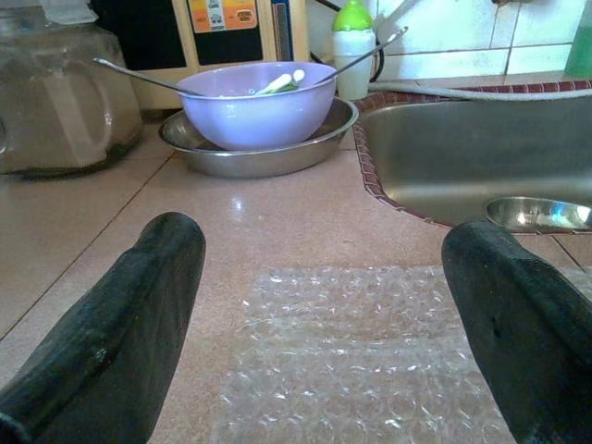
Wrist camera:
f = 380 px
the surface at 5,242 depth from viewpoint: 26.0 cm.
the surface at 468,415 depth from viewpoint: 12.9 cm.
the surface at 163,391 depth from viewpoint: 7.6 cm.
